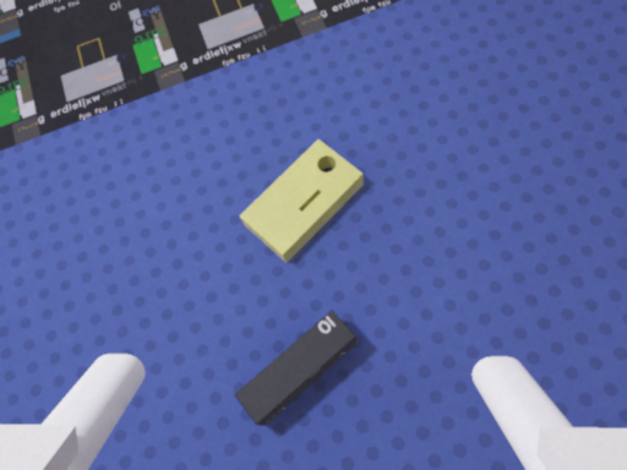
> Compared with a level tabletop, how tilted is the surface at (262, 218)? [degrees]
0
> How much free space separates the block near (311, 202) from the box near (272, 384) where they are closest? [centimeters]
6.8
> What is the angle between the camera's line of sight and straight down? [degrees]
22
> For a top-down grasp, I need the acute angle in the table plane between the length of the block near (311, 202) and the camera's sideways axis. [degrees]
46
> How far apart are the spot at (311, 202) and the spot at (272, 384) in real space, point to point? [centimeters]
16.2
